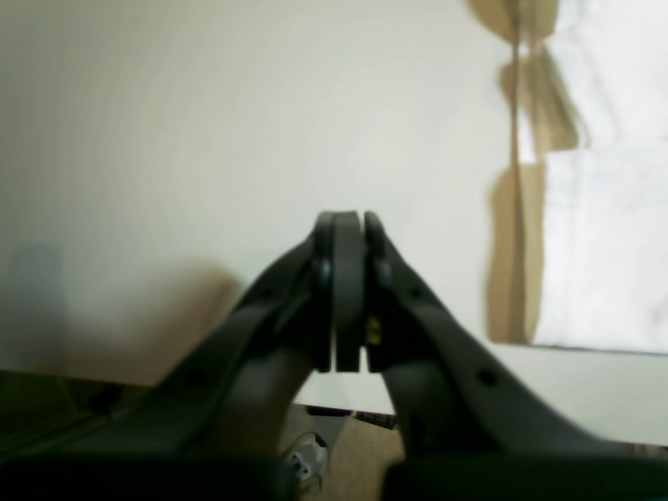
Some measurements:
Input: What is the Euclidean distance between the surface at 590,227 and the surface at 571,399 (mm)?
Output: ~78 millimeters
Input: I want to know how far the surface at 97,188 is from the surface at 464,299. (Unit: mm)
Output: ~246 millimeters
Input: From where this photo was taken, how far away is the surface at 571,399 (mm)?
Output: ~167 millimeters
Input: In terms of distance from the camera, by what margin does the surface at 310,184 exceed the surface at 464,299 (mm)?
Output: ~30 millimeters
Input: what is distance of the surface at 548,271 to the camera
(Unit: mm)
Output: ~162 millimeters
Input: Estimate depth: the surface at 97,188. (Unit: mm)
Output: ~261 millimeters
Input: How far is the surface at 539,203 from me, looking through this camera (mm)?
Output: ~167 millimeters
